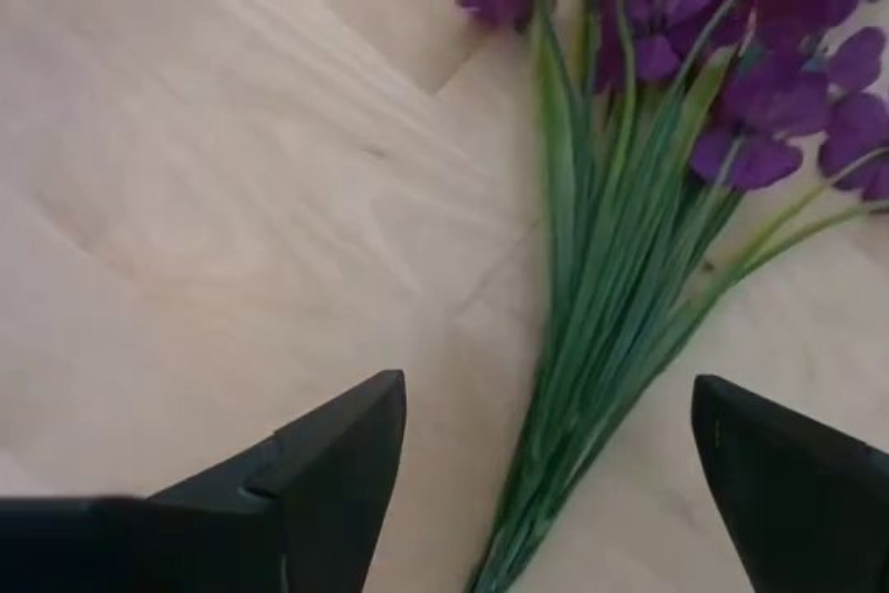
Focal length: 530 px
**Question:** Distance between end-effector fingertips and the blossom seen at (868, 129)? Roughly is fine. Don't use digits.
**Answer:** thirteen centimetres

